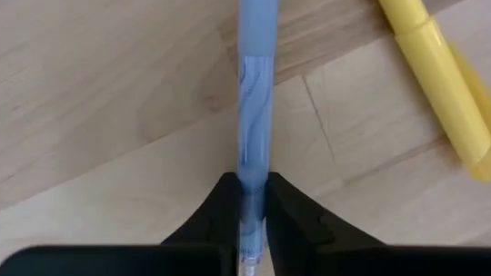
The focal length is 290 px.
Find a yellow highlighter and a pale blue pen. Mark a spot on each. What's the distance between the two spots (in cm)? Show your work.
Yellow highlighter: at (433, 64), depth ≈ 8.5 cm
Pale blue pen: at (255, 88), depth ≈ 8.0 cm
Offset in the image plane ≈ 5.4 cm
Depth offset = 8.5 − 8.0 = 0.5 cm
Distance = √(offset in the image plane² + depth offset²) = √(5.4² + 0.5²) = 5.4 cm
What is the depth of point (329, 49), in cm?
8.6
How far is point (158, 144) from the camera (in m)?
0.09
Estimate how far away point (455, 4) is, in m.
0.08
